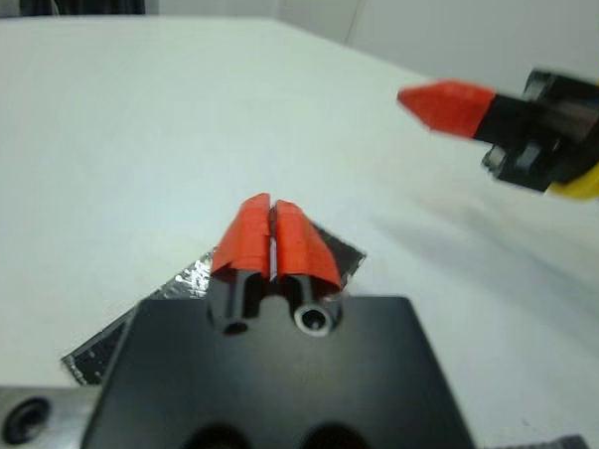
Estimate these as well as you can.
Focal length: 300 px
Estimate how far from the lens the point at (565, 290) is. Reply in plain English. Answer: The depth is 218 mm.
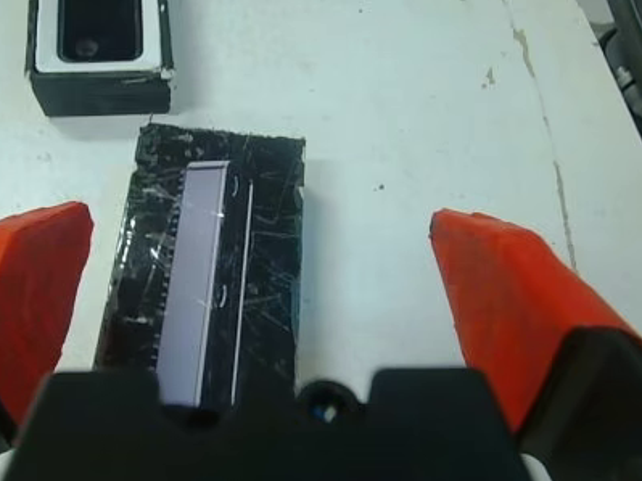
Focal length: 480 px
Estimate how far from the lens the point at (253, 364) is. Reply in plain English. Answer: The depth is 125 mm.
